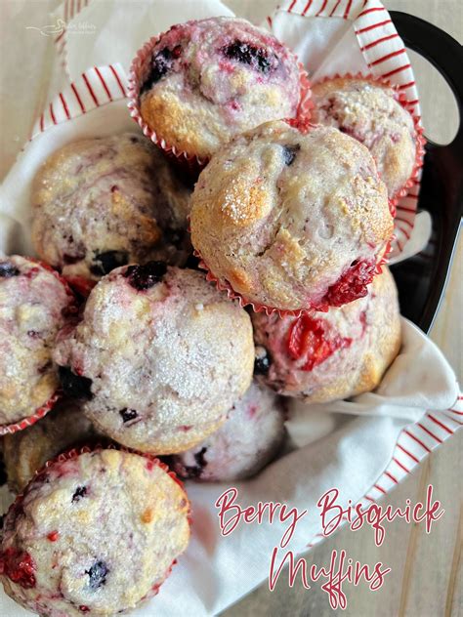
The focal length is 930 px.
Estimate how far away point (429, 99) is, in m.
0.489
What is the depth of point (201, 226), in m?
0.339
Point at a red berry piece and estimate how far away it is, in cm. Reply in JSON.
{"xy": [313, 342], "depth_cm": 38.6}
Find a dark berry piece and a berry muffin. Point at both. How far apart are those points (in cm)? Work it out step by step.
Dark berry piece: pixel (352, 283), depth ≈ 33.0 cm
Berry muffin: pixel (292, 218), depth ≈ 32.4 cm
Offset across the image ≈ 3.1 cm
Depth offset = 33.0 − 32.4 = 0.6 cm
Distance = √(offset across the image² + depth offset²) = √(3.1² + 0.6²) = 3.2 cm
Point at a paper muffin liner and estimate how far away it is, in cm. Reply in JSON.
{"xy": [273, 308], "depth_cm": 34.1}
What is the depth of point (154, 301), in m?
0.356
